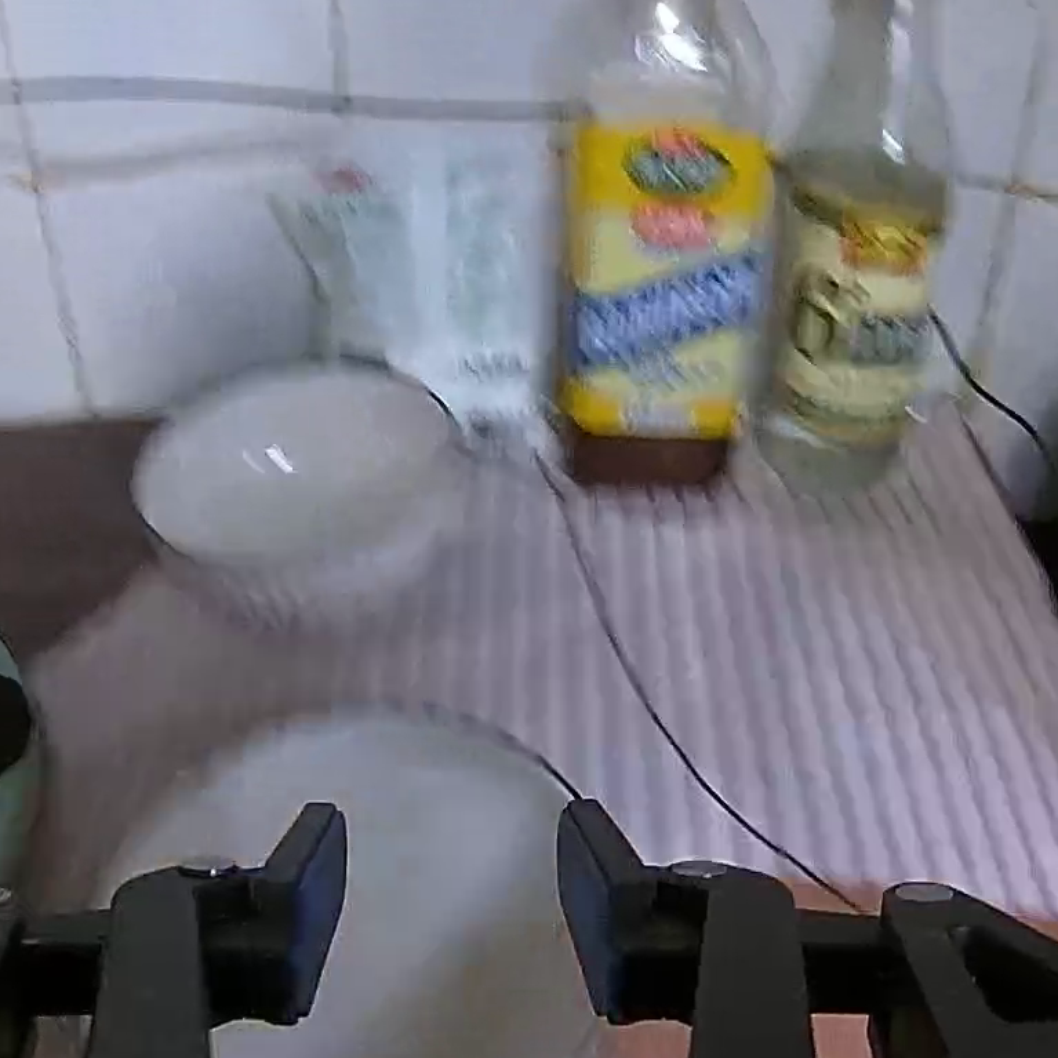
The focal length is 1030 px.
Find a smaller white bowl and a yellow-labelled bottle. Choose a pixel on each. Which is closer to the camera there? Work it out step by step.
Smaller white bowl: at (298, 497), depth ~ 40.8 cm
Yellow-labelled bottle: at (873, 142), depth ~ 34.4 cm
Compare the depths: 34.4 < 40.8
Closer to the camera: yellow-labelled bottle
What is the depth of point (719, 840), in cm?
31.1
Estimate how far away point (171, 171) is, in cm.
42.9
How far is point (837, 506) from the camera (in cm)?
43.2
